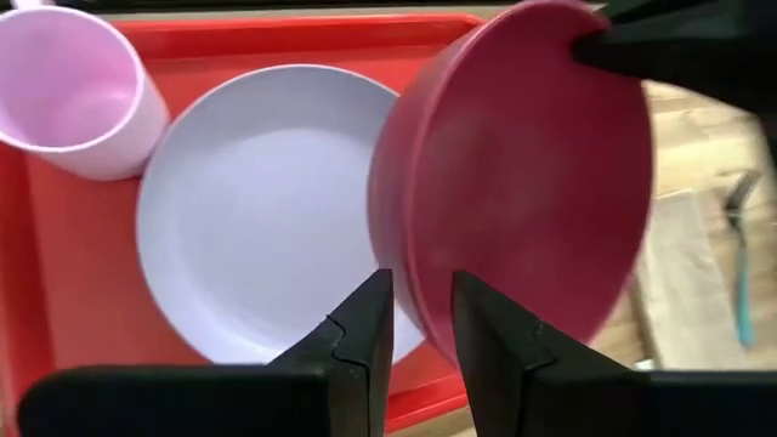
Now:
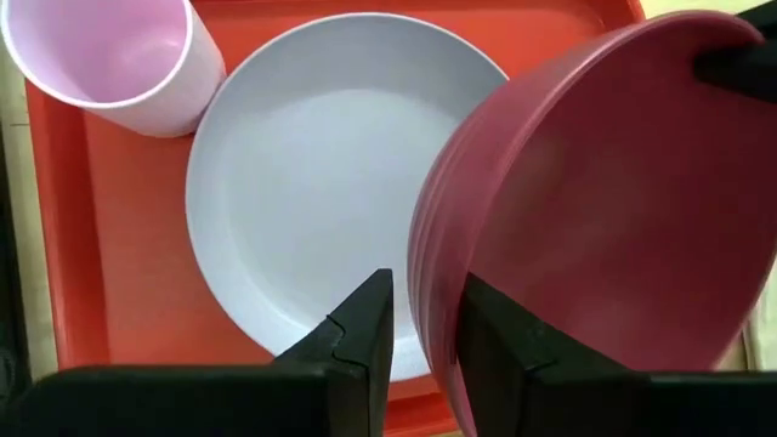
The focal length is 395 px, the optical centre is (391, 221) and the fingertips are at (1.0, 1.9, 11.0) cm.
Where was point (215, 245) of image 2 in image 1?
[169, 278]
